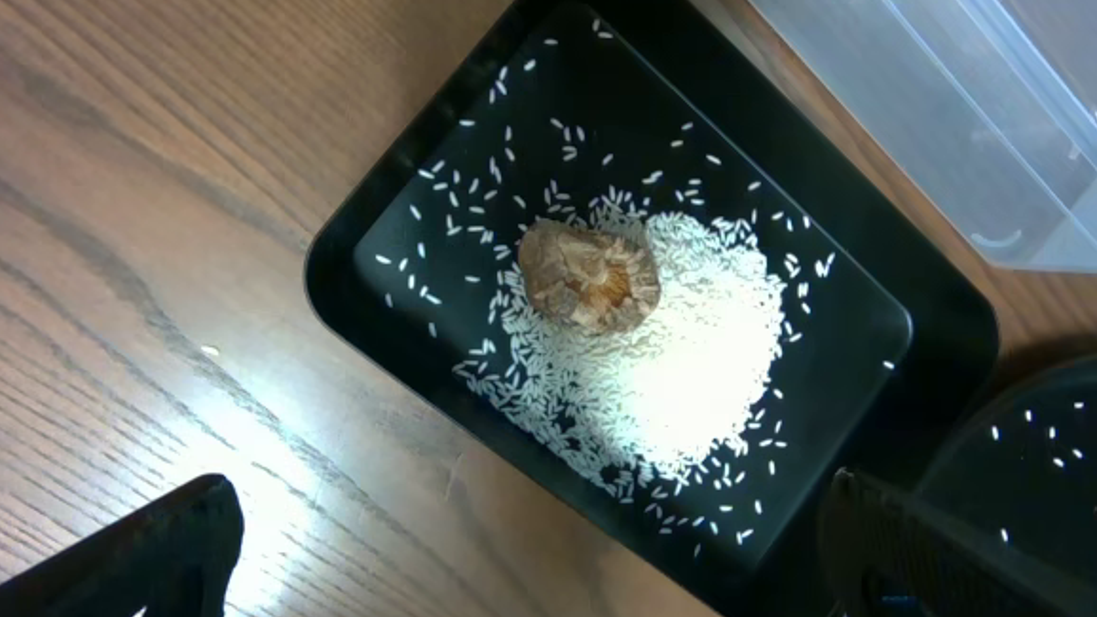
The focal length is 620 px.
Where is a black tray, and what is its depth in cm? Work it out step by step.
Position in the image: (627, 84)
Opposite edges: (434, 101), (911, 482)
Size in pixels = sqrt((911 - 434)^2 + (482 - 101)^2) = 610 px
Physical size ≈ 29.0 cm
Depth = focal length * physical size / size in pixels = 620 * 29.0 / 610 = 29.5 cm
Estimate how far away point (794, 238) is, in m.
0.304
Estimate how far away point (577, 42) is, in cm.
27.6
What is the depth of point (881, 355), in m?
0.320
